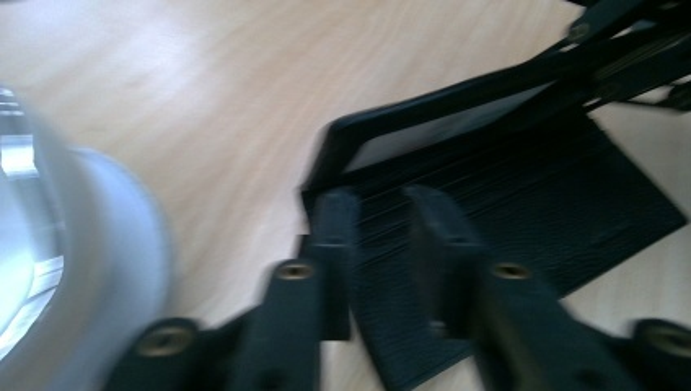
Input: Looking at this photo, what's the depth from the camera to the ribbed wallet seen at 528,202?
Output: 0.196m
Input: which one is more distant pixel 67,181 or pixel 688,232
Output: Pixel 688,232
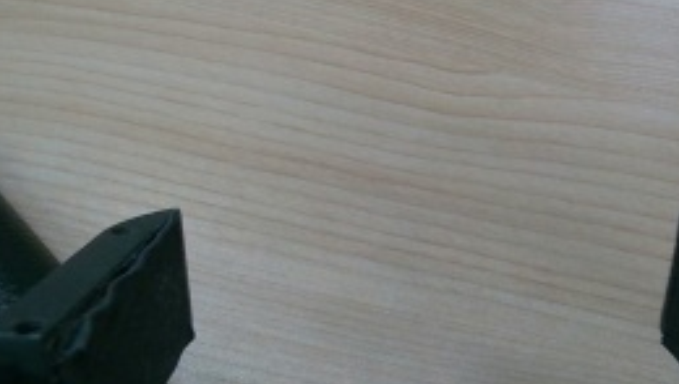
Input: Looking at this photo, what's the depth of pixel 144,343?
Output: 0.080m
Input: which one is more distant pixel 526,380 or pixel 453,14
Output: Pixel 453,14
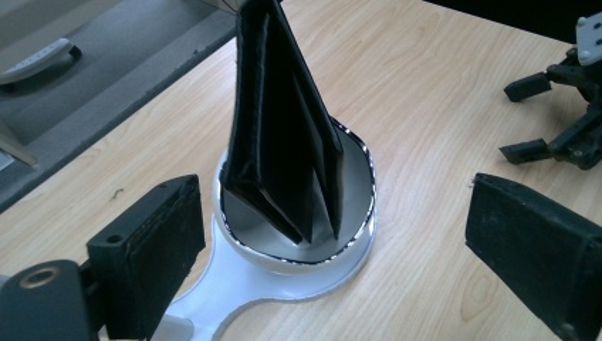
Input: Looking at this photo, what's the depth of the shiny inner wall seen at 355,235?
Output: 0.231m
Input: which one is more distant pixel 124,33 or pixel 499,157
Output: Pixel 124,33
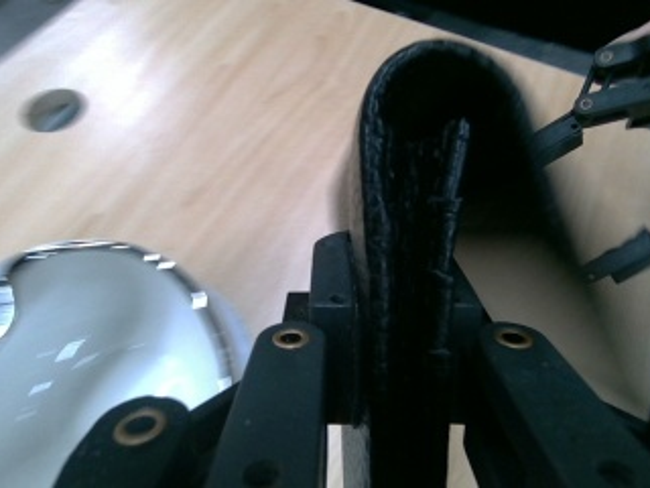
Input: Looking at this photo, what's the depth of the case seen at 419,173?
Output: 0.086m
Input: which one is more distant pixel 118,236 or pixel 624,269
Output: Pixel 118,236
